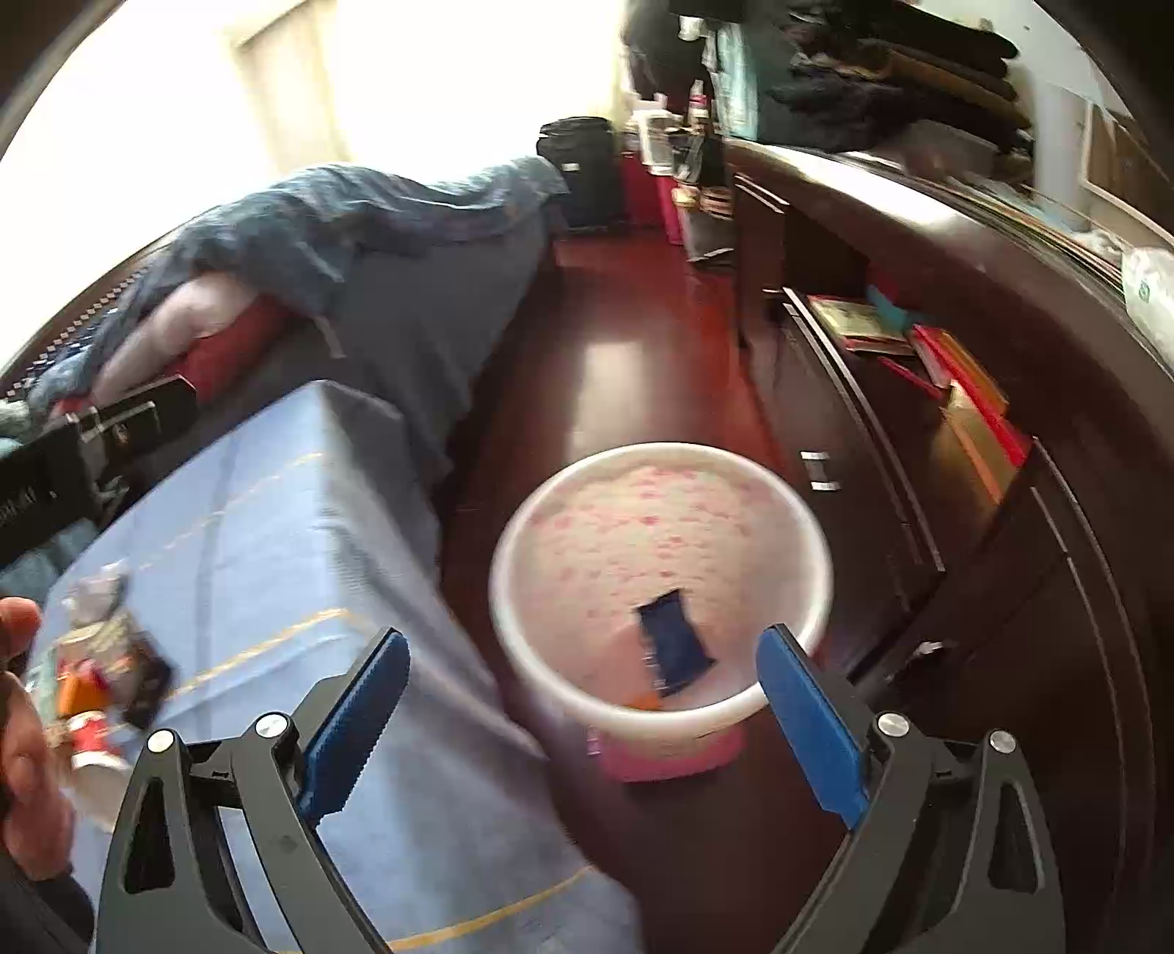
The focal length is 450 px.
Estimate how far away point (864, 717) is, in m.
0.07
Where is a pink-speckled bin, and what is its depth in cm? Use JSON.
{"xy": [660, 470], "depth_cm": 35.9}
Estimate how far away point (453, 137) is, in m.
2.01
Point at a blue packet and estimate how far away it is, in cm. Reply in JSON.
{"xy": [672, 643], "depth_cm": 44.2}
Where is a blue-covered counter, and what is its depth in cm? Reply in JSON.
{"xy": [293, 529], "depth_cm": 24.0}
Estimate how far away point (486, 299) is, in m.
1.04
